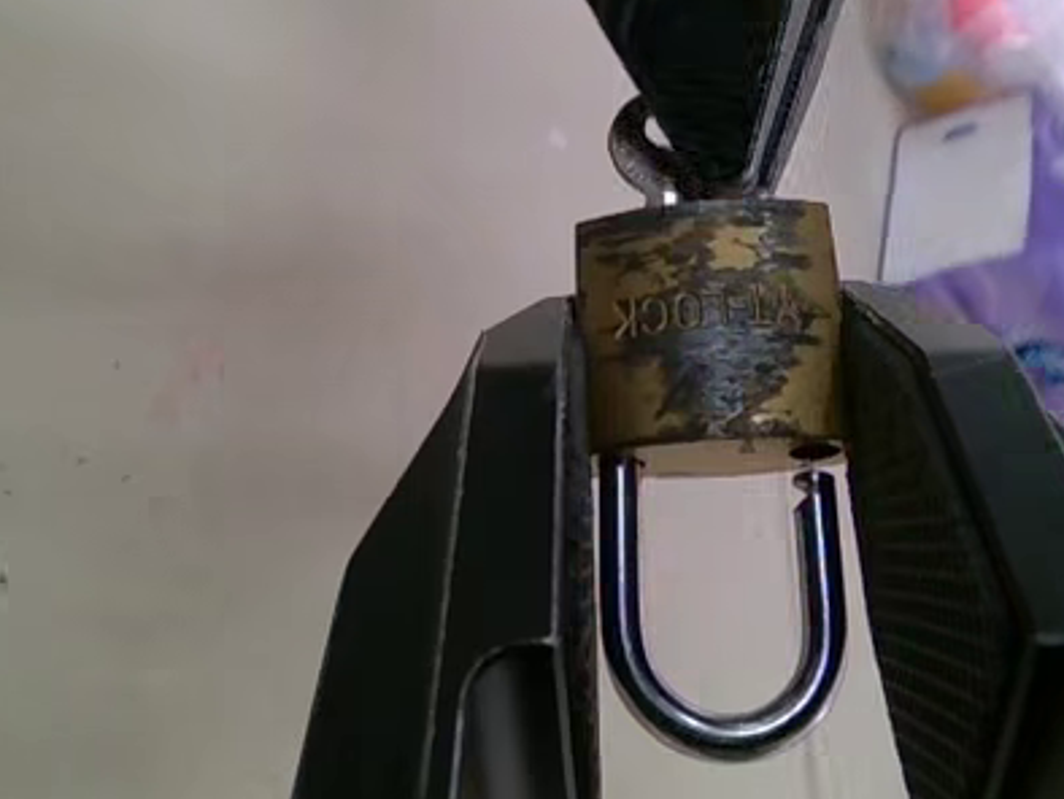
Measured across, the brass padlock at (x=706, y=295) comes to 22 mm.
